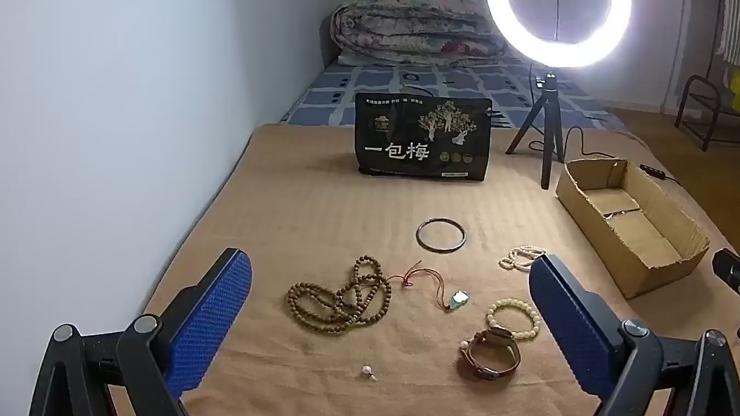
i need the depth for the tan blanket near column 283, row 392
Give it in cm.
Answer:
27.0 cm.
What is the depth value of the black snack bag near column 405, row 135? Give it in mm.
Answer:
584 mm.
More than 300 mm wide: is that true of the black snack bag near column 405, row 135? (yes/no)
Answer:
No.
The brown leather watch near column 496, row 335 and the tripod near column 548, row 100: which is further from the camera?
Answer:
The tripod.
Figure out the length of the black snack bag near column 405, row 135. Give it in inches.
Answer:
9.3 in.
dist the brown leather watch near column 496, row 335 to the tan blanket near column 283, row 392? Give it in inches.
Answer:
9.1 in.
